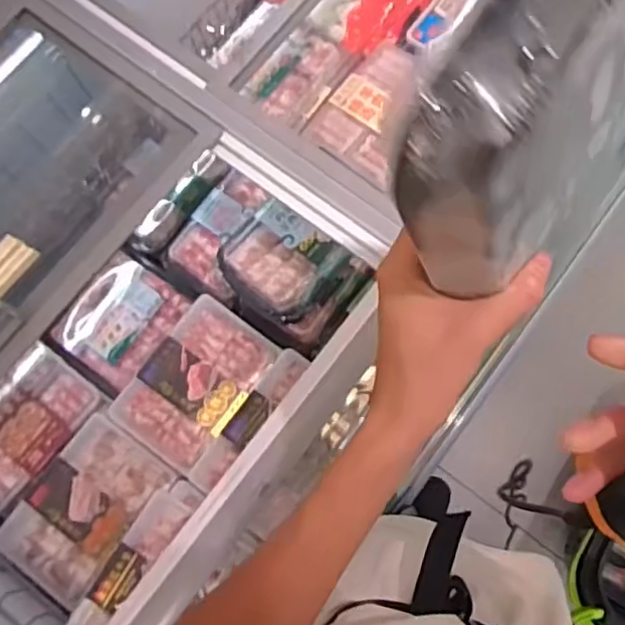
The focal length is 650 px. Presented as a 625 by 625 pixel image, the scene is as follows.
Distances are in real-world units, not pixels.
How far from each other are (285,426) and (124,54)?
51.3 centimetres

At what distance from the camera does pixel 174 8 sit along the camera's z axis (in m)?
1.037

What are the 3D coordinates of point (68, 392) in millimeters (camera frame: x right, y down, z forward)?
(-377, 125, 1054)

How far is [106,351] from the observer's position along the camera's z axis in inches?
43.04

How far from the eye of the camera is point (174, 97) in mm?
799

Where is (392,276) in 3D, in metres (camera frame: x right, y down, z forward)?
(0.044, -0.019, 0.347)

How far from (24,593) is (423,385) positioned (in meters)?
0.827

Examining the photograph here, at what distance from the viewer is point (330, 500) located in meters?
0.358

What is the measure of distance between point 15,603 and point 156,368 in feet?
1.178

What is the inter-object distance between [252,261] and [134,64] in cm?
29.9

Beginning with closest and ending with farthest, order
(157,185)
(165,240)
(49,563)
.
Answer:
1. (157,185)
2. (49,563)
3. (165,240)

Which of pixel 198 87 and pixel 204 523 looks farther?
pixel 198 87

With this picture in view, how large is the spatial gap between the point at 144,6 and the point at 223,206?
312 millimetres

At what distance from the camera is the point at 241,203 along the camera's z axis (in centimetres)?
111.5

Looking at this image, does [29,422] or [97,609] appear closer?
[97,609]

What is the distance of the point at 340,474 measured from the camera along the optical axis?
0.359m

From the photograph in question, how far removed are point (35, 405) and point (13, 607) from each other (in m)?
0.290

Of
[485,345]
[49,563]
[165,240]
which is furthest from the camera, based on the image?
[165,240]

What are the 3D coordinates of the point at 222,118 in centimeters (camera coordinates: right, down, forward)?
(-10.5, -23.1, 78.6)

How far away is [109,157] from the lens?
1.141 meters

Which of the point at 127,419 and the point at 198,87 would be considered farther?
the point at 127,419

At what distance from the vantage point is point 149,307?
1.107m

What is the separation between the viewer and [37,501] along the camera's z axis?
38.45 inches
